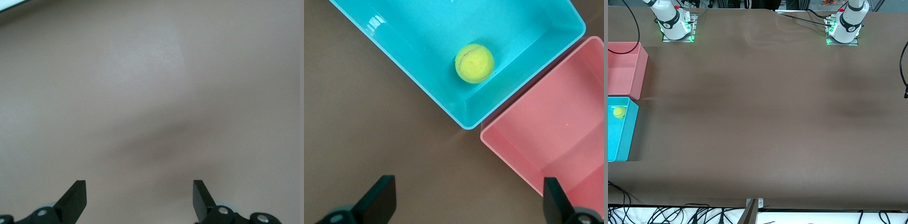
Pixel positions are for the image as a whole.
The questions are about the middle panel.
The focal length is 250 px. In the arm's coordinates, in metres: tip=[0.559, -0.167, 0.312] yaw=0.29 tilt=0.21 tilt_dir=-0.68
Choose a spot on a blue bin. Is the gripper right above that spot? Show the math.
Blue bin: pixel (363, 19)
Going straight down, the gripper lands at: (460, 80)
Error right in the picture ≈ -0.131 m
Error up in the picture ≈ 0.103 m
Picture right, in the arm's axes = (cos(yaw), sin(yaw)) = (cos(0.29), sin(0.29)) = (0.958, 0.286)
Picture up, in the arm's axes = (-sin(yaw), cos(yaw)) = (-0.286, 0.958)
Move = error right × picture right + error up × picture up = -0.131 × (0.958, 0.286) + 0.103 × (-0.286, 0.958) = (-0.155, 0.061) m
Target = tip + move = (0.559, -0.167) + (-0.155, 0.061) = (0.404, -0.106) m
Length of the move = √((-0.155)² + 0.061²) = 0.167 m
Lined up (within 0.02 m)? 0.167 ≥ 0.02, so no
